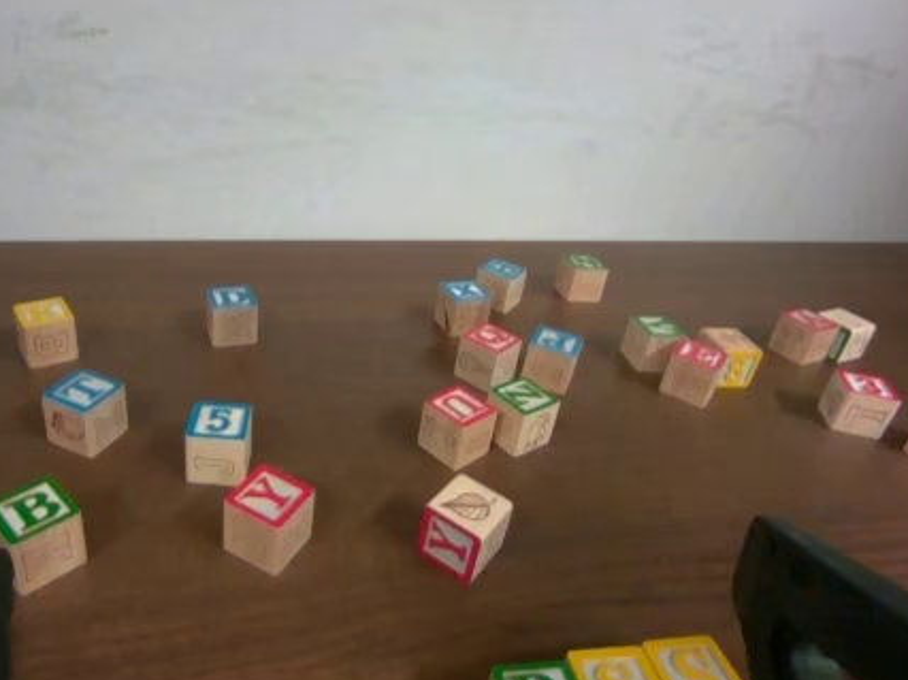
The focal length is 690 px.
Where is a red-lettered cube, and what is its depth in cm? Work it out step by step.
Pixel: (860, 399)
Opposite edges: (852, 434), (867, 376)
Span in the image = sqrt((867 - 852)^2 + (434 - 376)^2) = 60 px
Real span: about 3.8 cm
Distance = focal length * real span / span in the image = 690 * 3.8 / 60 = 43.7 cm
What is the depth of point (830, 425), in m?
0.45
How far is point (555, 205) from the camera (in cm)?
67.7
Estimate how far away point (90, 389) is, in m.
0.36
